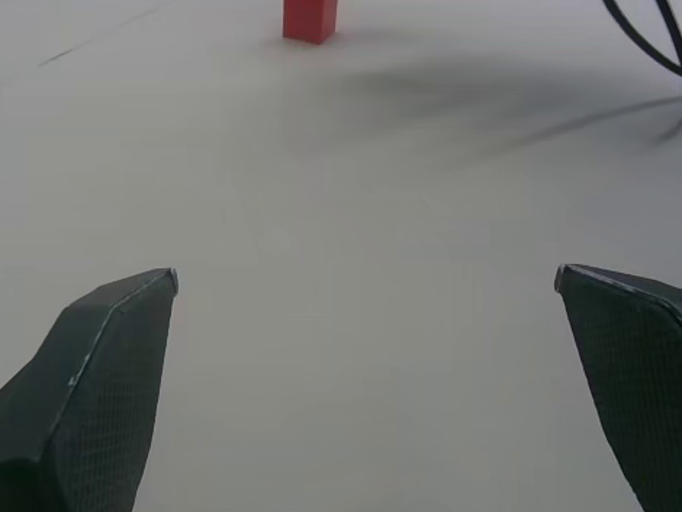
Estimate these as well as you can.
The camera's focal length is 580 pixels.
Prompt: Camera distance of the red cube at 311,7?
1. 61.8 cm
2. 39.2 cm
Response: 2

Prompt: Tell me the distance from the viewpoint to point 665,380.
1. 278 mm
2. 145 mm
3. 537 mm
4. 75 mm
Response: 4

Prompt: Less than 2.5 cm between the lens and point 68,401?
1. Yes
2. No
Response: 2

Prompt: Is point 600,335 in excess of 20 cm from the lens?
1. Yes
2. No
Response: 2

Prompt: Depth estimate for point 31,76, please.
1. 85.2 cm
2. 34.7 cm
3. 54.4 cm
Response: 2

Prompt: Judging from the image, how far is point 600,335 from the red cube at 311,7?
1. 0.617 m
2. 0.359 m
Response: 2

